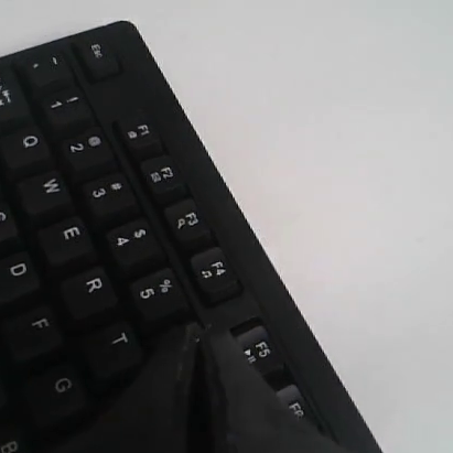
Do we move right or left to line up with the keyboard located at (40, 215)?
Left, that's it.
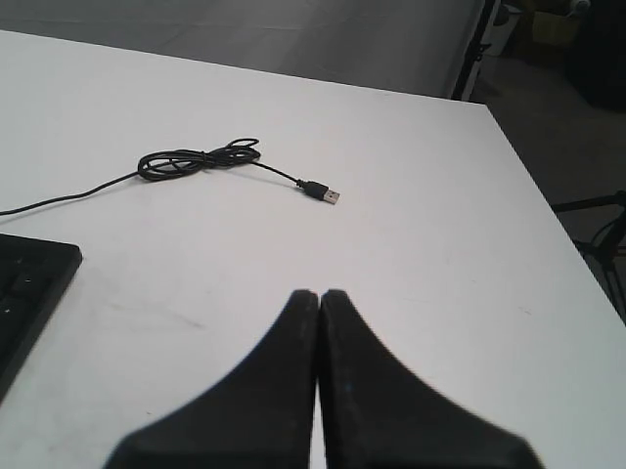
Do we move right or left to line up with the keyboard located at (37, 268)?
Left, that's it.
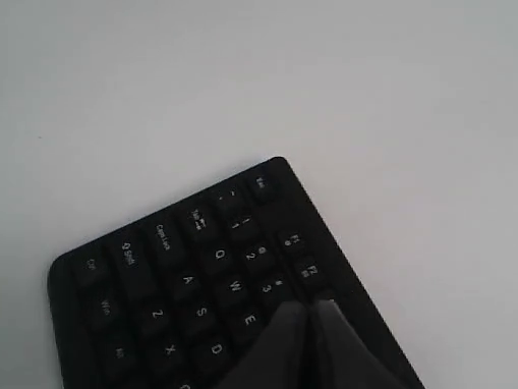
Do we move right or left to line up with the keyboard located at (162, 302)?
Left, that's it.
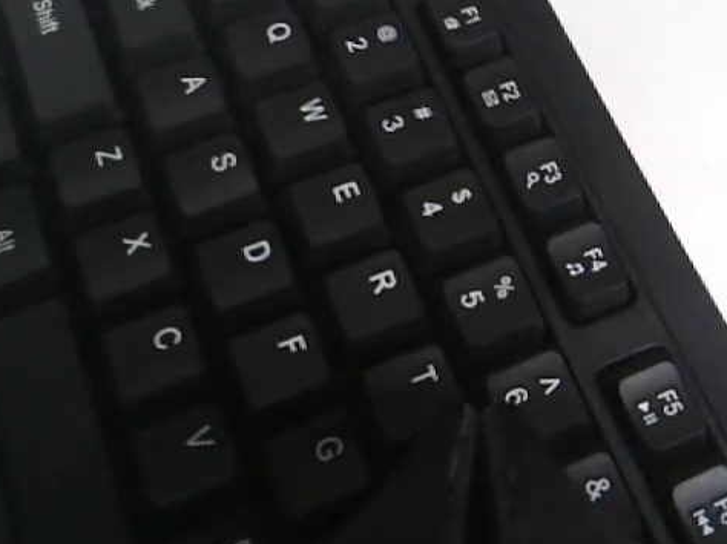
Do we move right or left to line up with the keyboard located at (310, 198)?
Left, that's it.
